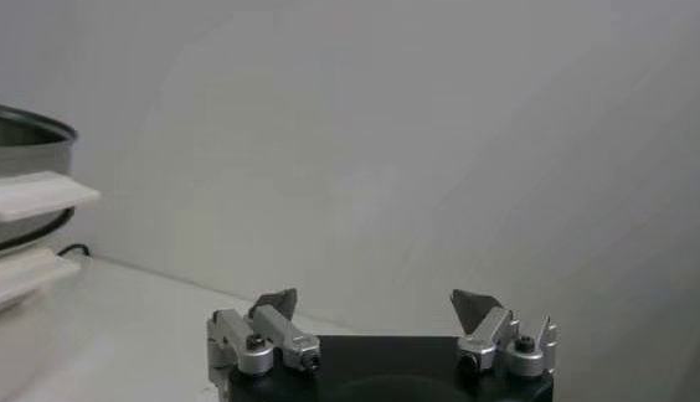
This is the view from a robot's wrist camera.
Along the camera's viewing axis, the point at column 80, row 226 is 63 cm out.
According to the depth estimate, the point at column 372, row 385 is 13 cm from the camera.
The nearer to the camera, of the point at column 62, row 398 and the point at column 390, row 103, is the point at column 62, row 398.
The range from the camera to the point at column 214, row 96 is 56 cm.
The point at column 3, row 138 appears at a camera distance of 42 cm.
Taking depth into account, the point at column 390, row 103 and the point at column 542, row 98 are 19 cm apart.
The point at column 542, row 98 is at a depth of 49 cm.
